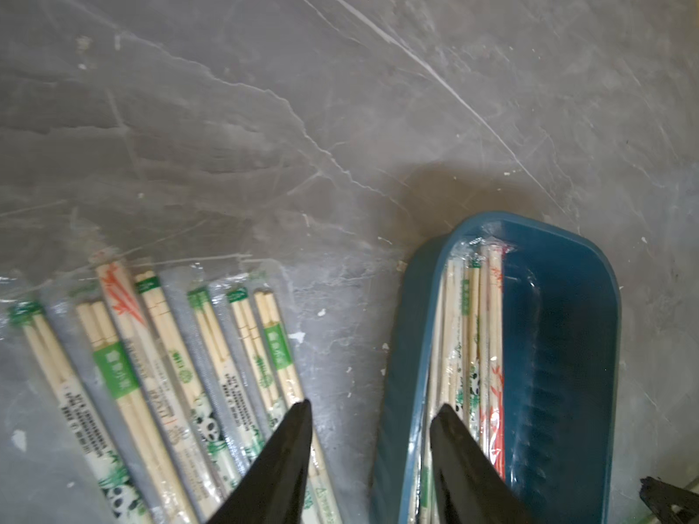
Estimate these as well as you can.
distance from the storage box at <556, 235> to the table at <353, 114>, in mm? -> 163mm
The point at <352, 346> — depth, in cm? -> 21.3cm
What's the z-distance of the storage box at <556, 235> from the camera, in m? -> 0.188m
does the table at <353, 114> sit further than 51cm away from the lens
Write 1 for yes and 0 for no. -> 0
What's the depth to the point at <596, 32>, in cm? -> 29.9cm
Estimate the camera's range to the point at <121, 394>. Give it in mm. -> 171mm
